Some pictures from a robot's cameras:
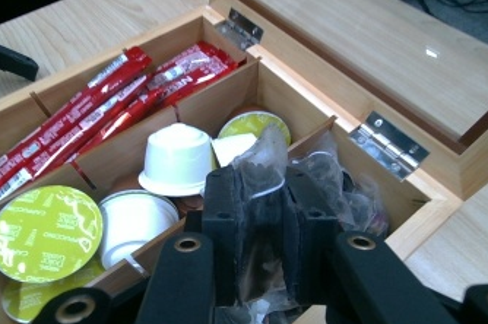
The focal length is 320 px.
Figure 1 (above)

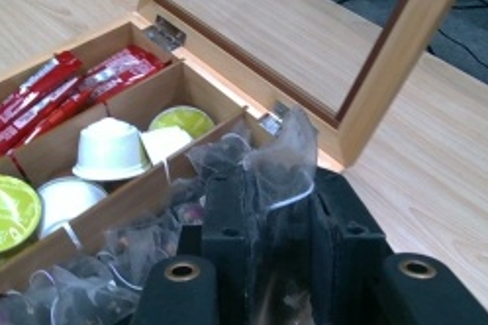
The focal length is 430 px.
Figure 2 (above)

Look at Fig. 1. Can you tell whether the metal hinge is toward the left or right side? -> right
